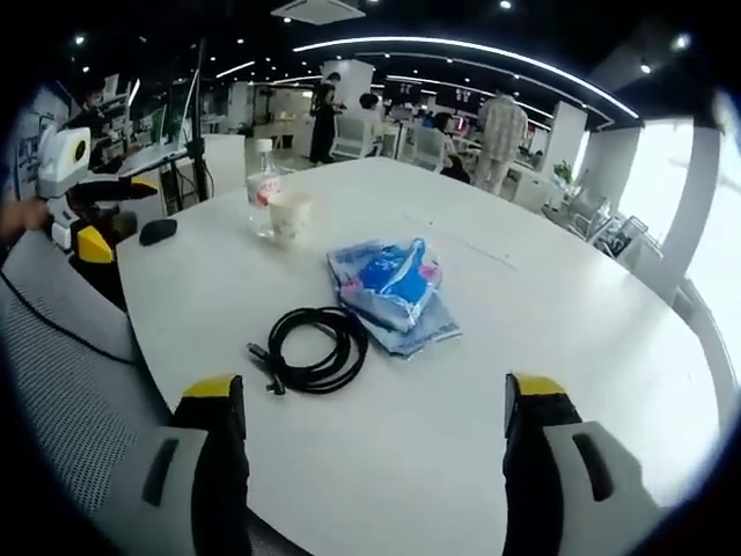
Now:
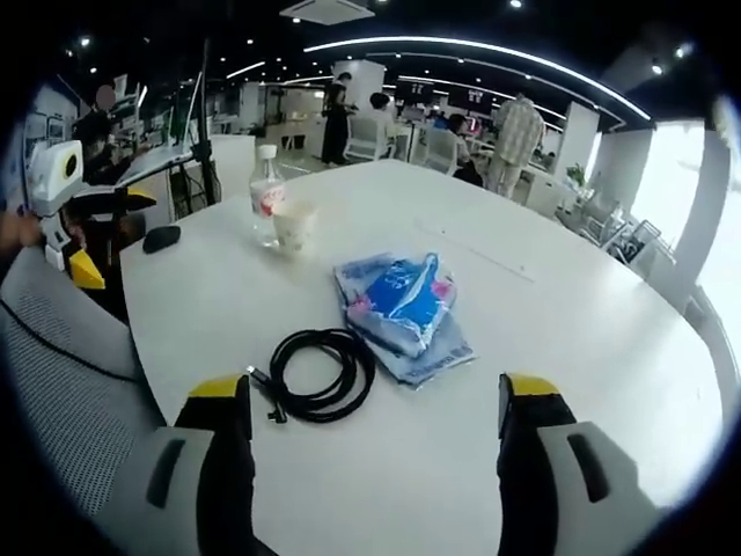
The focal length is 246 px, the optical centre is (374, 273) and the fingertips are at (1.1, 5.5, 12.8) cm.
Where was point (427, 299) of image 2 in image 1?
[415, 280]
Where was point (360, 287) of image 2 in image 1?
[352, 271]
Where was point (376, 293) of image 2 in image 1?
[367, 276]
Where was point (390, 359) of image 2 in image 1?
[382, 334]
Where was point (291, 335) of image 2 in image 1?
[287, 313]
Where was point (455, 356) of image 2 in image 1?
[443, 331]
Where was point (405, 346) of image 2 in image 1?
[396, 322]
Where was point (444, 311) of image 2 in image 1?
[431, 291]
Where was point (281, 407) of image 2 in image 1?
[280, 379]
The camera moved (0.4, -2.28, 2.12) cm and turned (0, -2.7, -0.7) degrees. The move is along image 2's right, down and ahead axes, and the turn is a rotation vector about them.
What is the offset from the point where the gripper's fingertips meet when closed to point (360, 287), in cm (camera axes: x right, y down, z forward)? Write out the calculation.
Match in image 1: (352, 271)
Lens distortion: small
Without the rotation = (352, 271) rotated by (0, 2.7, 0.7) degrees = (364, 271)
Parallax in y = 271 - 287 = -16 px
Pixels from centre = 271 - 273 = -2 px
Depth = (focal length · move down - pixels from centre · move ahead) / parallax = (246 · (-2.28) - (-2) · 2.12) / (-16) = (-560.88 - (-4.24)) / (-16) = -556.64 / (-16) = 34.8 cm
Right of the camera = (x - centre x) · depth / focal length = (360 - 374) · 34.8 / 246 = -2.0 cm
Down from the camera = (y - centre y) · depth / focal length = (287 - 273) · 34.8 / 246 = 2.0 cm
From the fingertips = (right, down, depth) - fingertips = (-2.0, 2.0, 34.8) - (1.1, 5.5, 12.8) = (-3.1, -3.5, 22.0) cm
Between the fingers? no
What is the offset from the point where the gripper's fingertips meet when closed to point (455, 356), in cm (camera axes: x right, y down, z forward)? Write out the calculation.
Match in image 1: (443, 331)
Lens distortion: too large to triangulate
Depth by eye ≈ 25.9 cm
Right of the camera ≈ 9.3 cm
Down from the camera ≈ 9.5 cm
From the fingertips = (right, down, depth) - fingertips = (9.3, 9.5, 25.9) - (1.1, 5.5, 12.8) = (8.2, 4.0, 13.1) cm
Between the fingers? no
